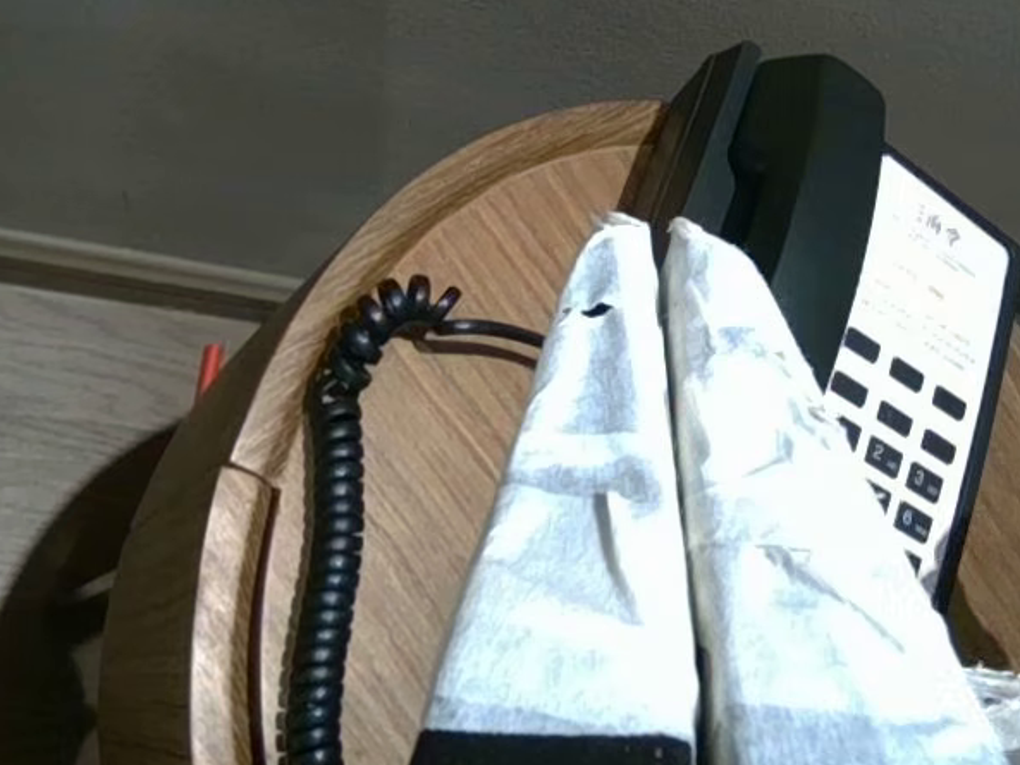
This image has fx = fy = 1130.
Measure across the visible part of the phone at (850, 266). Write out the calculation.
True size ≈ 17.0 cm
Edge pixels: (697, 71), (988, 441)
Apparent size = √((988 − 697)² + (441 − 71)²) = 471 px
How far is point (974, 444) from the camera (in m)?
0.406
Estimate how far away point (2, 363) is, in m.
0.856
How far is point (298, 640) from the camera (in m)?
0.308
